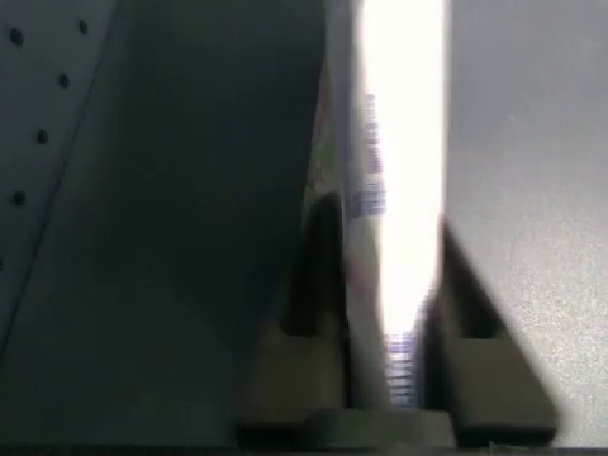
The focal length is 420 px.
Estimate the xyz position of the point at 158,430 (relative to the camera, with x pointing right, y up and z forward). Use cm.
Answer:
(-4.7, -6.6, 13.6)

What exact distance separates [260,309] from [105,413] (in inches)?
2.36

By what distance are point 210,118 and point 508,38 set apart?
0.120 m

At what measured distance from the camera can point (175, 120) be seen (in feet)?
0.534

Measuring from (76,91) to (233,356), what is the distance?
0.372ft

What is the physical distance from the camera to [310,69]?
165 mm

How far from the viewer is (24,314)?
149mm

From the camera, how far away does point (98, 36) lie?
6.51 inches

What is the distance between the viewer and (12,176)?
0.142 metres

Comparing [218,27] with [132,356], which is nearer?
[132,356]

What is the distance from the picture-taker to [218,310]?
0.144m

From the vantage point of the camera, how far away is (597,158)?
0.462 ft

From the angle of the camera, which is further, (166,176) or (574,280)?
(166,176)

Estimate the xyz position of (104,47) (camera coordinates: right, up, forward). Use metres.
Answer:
(-0.078, 0.071, 0.170)

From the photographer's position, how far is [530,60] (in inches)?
6.00

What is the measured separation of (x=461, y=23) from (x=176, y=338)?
0.526 ft

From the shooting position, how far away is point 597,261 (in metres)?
0.134

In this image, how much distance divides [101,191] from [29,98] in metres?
0.037

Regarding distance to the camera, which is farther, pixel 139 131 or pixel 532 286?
pixel 139 131

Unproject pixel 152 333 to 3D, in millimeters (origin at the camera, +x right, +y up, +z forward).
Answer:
(-51, -36, 143)
